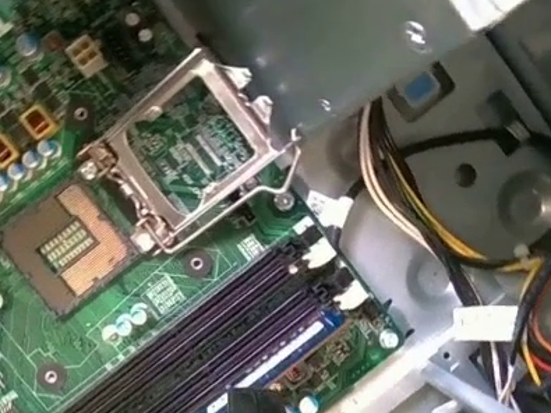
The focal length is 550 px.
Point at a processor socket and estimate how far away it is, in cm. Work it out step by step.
Location: (69, 243)
Edges: (33, 206), (100, 287)
Size in the image = √((100 − 33)² + (287 − 206)²) = 105 px
Real size ≈ 4.1 cm
Distance = focal length × real size / size in the image = 550 × 4.1 / 105 = 21.5 cm
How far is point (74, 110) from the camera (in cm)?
21.8
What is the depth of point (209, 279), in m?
0.225
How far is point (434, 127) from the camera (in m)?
0.235
